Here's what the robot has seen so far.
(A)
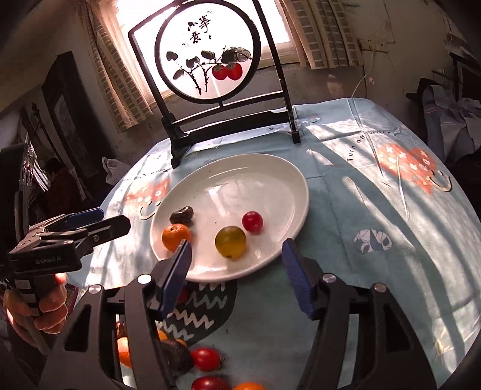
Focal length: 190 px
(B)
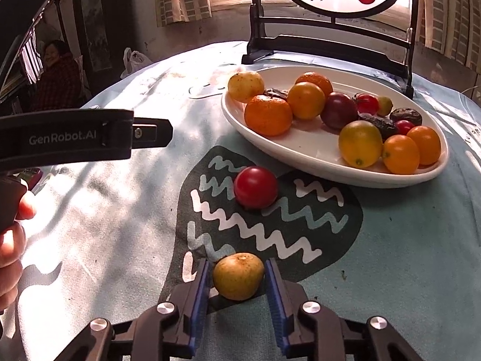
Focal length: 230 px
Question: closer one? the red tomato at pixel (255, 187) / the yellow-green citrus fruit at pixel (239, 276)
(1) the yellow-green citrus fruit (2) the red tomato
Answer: 1

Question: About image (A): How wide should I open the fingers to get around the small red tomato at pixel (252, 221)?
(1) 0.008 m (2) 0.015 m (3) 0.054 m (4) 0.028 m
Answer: 4

